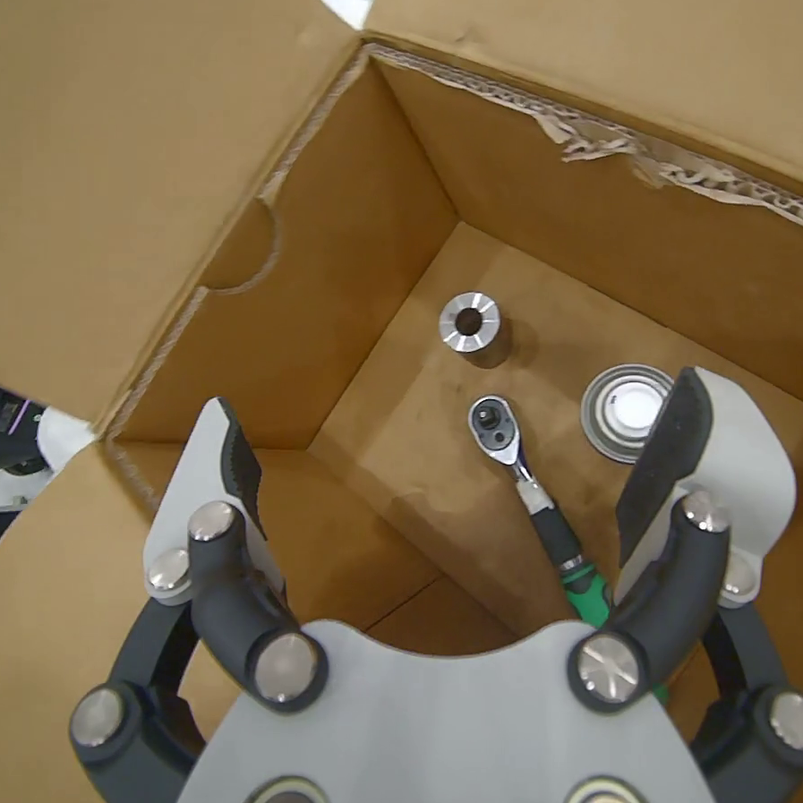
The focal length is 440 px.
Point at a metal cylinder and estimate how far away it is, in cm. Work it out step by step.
Location: (470, 325)
Opposite edges: (455, 352), (498, 309)
Size in pixels = sqrt((498 - 455)**2 + (352 - 309)**2) = 61 px
True size ~ 3.7 cm
Depth = focal length * true size / size in pixels = 440 * 3.7 / 61 = 26.7 cm
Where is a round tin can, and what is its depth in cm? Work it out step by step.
Location: (621, 404)
Opposite edges: (598, 450), (641, 364)
Size in pixels = sqrt((641 - 598)**2 + (450 - 364)**2) = 96 px
True size ~ 6.1 cm
Depth = focal length * true size / size in pixels = 440 * 6.1 / 96 = 28.0 cm
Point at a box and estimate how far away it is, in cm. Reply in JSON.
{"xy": [749, 132], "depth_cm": 13.1}
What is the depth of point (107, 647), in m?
0.16
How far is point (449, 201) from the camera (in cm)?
31.9
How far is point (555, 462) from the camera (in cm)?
28.4
